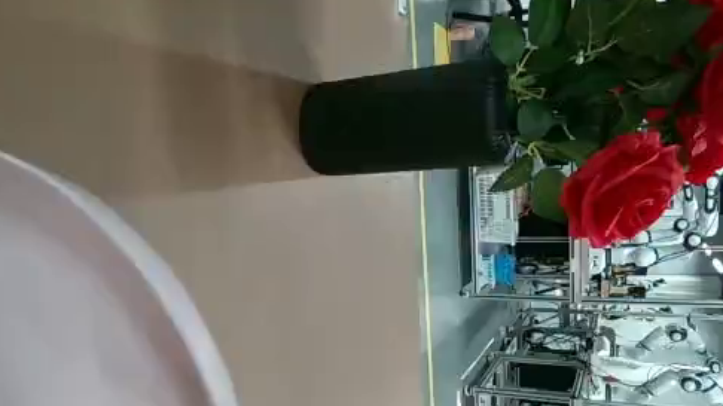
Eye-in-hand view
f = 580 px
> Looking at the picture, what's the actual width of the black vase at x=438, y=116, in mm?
91 millimeters
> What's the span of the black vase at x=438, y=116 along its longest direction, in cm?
19.5 centimeters
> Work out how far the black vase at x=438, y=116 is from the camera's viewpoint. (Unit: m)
0.499 meters
